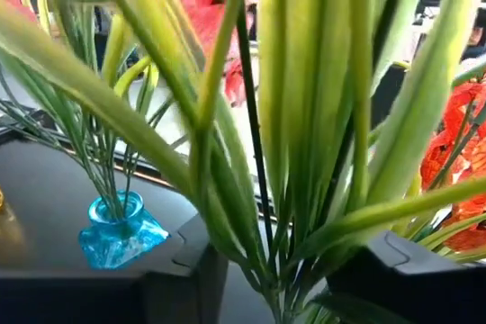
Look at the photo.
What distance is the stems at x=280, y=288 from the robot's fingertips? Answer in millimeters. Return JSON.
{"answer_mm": 31}
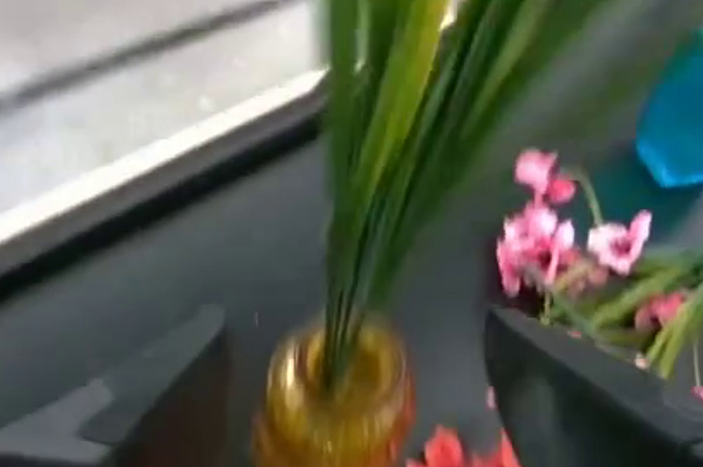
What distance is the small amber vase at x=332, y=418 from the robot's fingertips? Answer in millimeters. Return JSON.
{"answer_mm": 84}
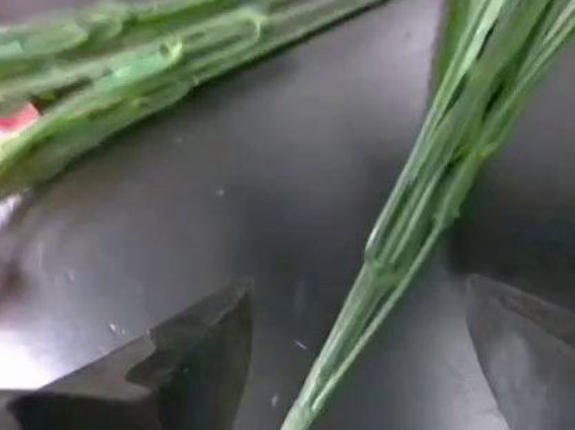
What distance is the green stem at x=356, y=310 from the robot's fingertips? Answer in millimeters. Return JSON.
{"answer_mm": 19}
